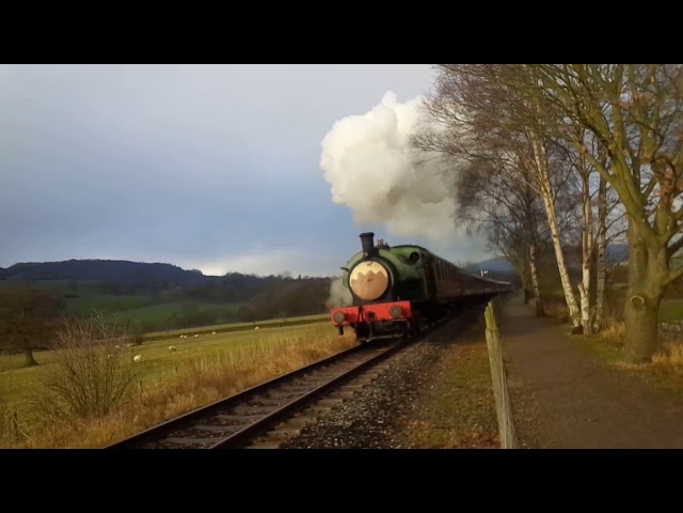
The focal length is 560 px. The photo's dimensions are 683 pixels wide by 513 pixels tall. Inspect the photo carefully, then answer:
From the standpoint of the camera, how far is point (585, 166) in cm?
1448

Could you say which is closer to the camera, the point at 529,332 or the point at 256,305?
the point at 256,305

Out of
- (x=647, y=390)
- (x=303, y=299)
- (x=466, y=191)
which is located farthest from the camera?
(x=466, y=191)

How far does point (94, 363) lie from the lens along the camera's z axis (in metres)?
8.16

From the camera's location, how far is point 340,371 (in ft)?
35.9

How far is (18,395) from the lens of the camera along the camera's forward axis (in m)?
8.00

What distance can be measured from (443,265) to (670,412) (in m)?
11.8

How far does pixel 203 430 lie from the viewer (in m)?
6.83

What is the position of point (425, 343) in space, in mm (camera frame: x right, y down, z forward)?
(2164, 2247, 14367)

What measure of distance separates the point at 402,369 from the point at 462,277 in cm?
1221

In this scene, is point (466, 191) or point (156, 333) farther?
point (466, 191)

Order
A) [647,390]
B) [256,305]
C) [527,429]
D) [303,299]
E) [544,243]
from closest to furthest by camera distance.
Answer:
[527,429] → [647,390] → [256,305] → [303,299] → [544,243]

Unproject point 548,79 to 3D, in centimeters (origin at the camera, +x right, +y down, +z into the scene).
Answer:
(329, -282, 887)

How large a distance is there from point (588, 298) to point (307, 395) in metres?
9.39

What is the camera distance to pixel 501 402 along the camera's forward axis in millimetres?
4309

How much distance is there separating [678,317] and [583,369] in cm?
915

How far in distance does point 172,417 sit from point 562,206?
15.6m

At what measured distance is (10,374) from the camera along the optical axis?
782 centimetres

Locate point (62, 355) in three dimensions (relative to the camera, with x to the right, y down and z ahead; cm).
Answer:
(-397, 140, 791)

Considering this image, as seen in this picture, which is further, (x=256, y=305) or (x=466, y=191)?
(x=466, y=191)

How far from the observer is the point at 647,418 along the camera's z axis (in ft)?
19.0

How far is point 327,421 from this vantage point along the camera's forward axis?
22.4 feet

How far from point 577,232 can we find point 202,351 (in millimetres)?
13542
